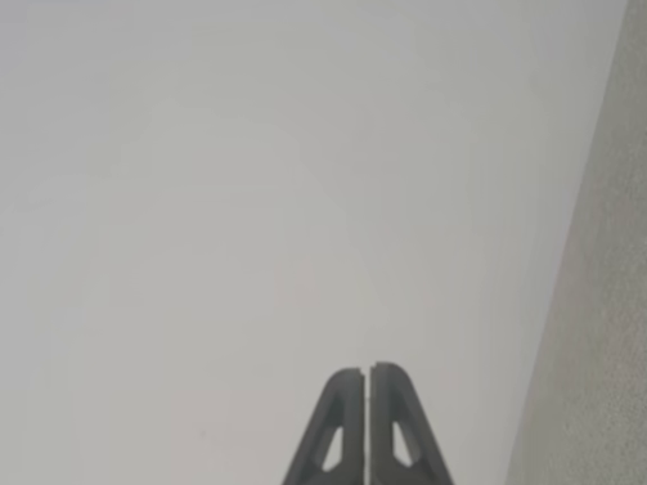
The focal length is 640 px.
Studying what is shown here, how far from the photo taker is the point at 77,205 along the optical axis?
0.555 metres

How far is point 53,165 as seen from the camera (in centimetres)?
54.1

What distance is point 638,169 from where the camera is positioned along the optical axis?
29.8 centimetres

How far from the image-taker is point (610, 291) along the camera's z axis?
32.3 cm

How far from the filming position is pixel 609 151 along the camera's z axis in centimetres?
34.7

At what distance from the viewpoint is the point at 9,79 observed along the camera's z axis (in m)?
0.513

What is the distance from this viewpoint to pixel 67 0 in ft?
1.621

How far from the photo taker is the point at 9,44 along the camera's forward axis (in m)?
0.504
